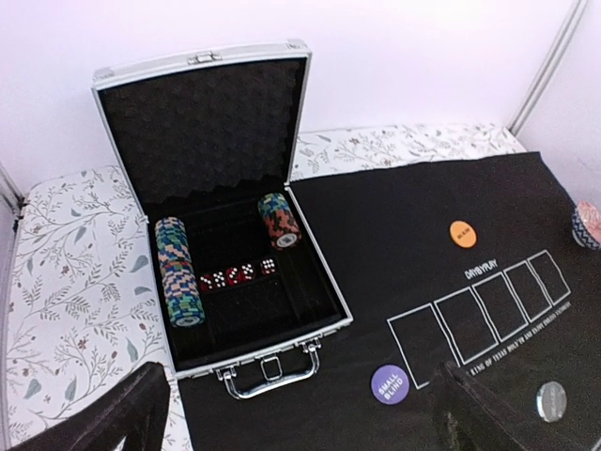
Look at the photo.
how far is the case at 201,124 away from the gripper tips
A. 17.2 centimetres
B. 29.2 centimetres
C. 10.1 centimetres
B. 29.2 centimetres
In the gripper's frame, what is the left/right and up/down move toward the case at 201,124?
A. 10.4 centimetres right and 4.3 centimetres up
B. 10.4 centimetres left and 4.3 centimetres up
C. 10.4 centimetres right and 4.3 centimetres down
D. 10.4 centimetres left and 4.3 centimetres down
B. 10.4 centimetres left and 4.3 centimetres up
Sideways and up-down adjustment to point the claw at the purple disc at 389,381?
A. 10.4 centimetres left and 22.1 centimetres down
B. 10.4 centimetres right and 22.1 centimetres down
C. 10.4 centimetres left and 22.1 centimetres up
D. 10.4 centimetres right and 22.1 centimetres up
B. 10.4 centimetres right and 22.1 centimetres down
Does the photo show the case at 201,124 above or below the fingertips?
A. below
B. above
B. above
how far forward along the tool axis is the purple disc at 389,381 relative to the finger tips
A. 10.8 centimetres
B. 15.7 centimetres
B. 15.7 centimetres
